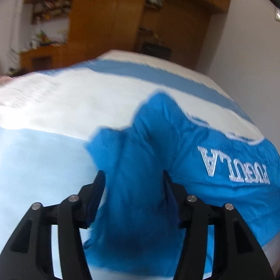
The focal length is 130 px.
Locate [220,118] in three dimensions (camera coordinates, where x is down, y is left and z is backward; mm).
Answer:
(-76, -292, -411)

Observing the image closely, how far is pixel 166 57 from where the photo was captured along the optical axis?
1.61 metres

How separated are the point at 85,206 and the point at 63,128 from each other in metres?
0.19

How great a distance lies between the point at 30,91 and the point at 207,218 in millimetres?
482

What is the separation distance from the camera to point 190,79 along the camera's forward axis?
717 millimetres

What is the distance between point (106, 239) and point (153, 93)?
0.40 meters

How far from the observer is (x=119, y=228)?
80mm

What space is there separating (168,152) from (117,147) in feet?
0.20

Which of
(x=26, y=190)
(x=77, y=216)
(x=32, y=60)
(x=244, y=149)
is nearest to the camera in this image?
(x=77, y=216)

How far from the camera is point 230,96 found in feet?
4.45

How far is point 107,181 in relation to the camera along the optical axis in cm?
10.5

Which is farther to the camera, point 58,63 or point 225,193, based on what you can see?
point 58,63

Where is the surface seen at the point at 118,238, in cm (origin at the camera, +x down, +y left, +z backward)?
(7.1, 1.5, -7.6)

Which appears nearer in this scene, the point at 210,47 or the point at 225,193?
the point at 225,193

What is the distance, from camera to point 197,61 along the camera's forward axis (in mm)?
2235

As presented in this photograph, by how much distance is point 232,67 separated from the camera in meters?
1.25

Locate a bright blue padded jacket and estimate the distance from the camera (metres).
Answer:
(207, 172), 0.151 metres

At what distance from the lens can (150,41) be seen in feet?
5.76
